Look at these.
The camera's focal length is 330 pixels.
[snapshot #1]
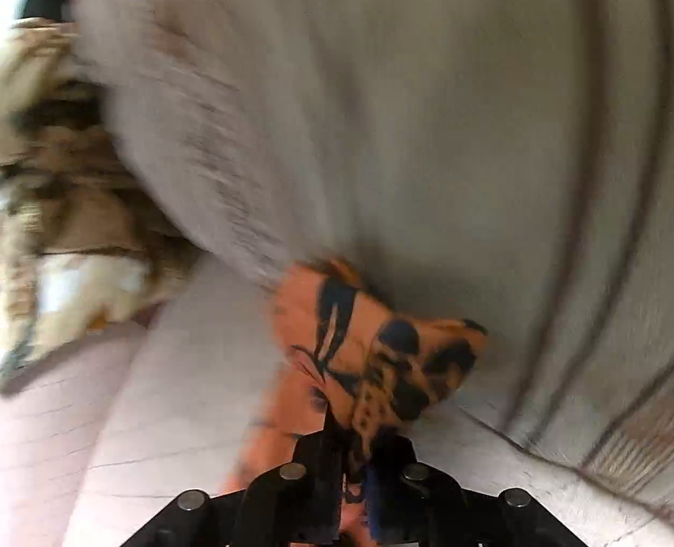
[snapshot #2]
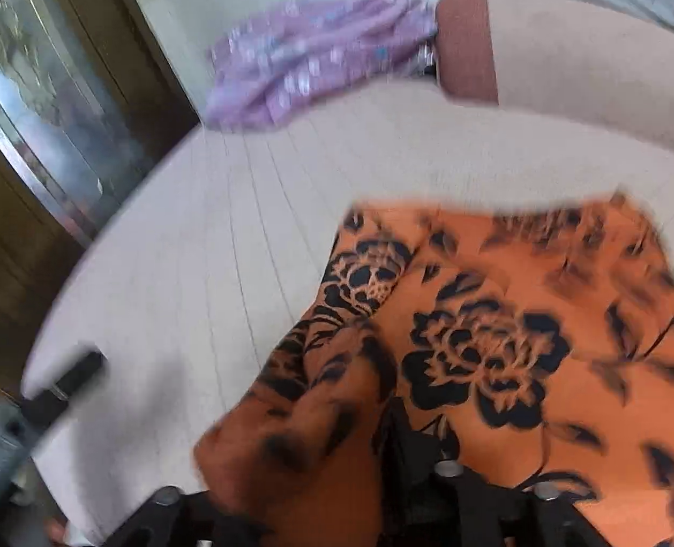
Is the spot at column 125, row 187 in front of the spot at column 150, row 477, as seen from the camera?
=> No.
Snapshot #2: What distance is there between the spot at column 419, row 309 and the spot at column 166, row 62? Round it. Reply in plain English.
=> Straight-line distance, the spot at column 419, row 309 to the spot at column 166, row 62: 117cm.
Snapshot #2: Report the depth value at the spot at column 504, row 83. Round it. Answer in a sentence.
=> The camera's distance to the spot at column 504, row 83 comes out to 39cm.
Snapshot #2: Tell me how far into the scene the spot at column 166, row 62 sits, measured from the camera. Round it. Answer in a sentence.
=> Along the camera's viewing axis, the spot at column 166, row 62 is 83cm out.
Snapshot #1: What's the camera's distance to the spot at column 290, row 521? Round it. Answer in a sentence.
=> The scene depth at the spot at column 290, row 521 is 6cm.
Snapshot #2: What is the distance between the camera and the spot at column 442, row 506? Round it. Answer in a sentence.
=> From the lens, the spot at column 442, row 506 is about 6cm away.
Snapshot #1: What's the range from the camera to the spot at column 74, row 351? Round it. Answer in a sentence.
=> The image puts the spot at column 74, row 351 at a depth of 29cm.
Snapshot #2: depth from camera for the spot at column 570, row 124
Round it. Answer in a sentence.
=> Along the camera's viewing axis, the spot at column 570, row 124 is 35cm out.
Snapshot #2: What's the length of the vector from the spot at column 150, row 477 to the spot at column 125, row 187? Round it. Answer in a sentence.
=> The distance separating the spot at column 150, row 477 and the spot at column 125, row 187 is roughly 94cm.
